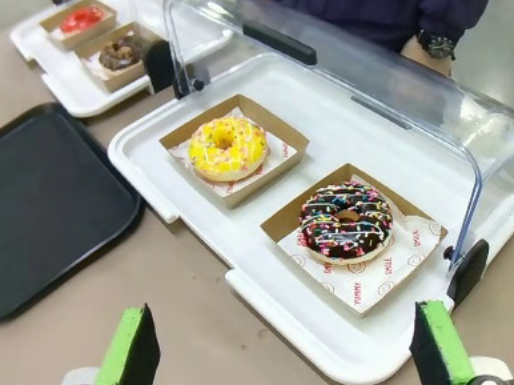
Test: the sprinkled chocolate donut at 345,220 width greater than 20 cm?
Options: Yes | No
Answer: No
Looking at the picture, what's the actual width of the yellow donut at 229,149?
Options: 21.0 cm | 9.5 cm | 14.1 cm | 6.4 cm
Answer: 9.5 cm
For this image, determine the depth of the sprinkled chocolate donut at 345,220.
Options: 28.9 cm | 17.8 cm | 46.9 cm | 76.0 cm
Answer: 46.9 cm
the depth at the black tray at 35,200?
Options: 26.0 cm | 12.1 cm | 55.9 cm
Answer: 55.9 cm
